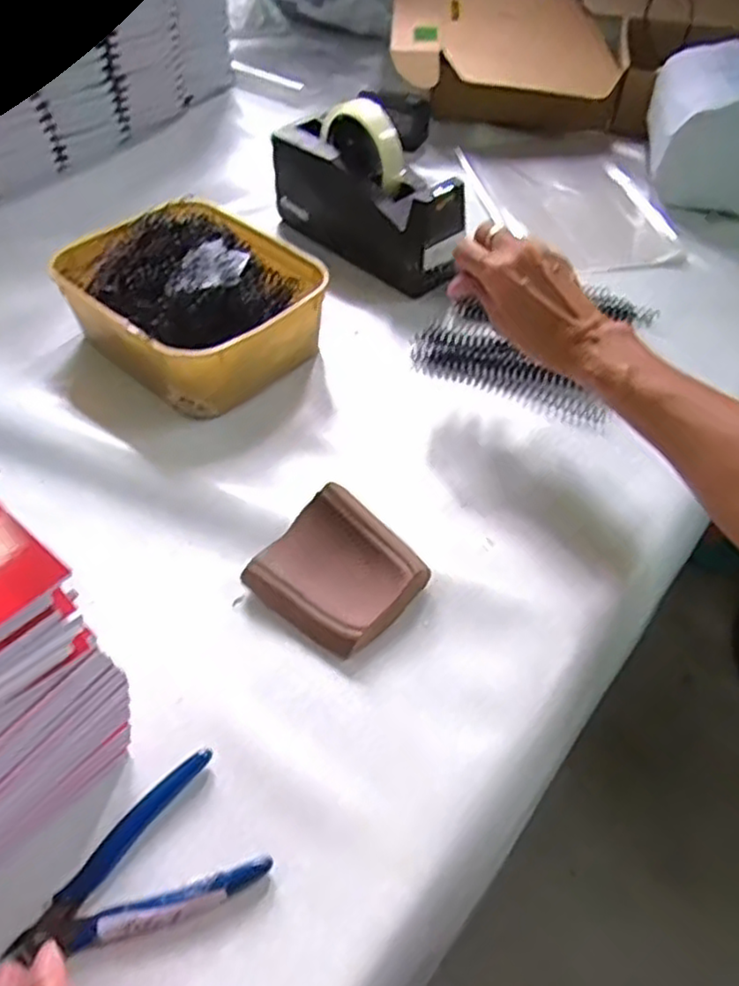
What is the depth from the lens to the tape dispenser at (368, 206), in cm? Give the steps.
Opposite edges: (409, 93), (409, 297)
Physical size across the line of sight ≈ 19.0 cm
Size in the image = 297 - 93 = 204 px
Focal length ≈ 690 px
Distance from the camera = focal length × physical size / size in the image = 690 × 19.0 / 204 = 64.3 cm
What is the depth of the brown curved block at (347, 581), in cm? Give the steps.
Opposite edges: (290, 525), (394, 622)
Physical size across the line of sight ≈ 8.8 cm
Size in the image = √((394 - 290)² + (622 - 525)²) = 142 px
Distance from the camera = focal length × physical size / size in the image = 690 × 8.8 / 142 = 42.8 cm
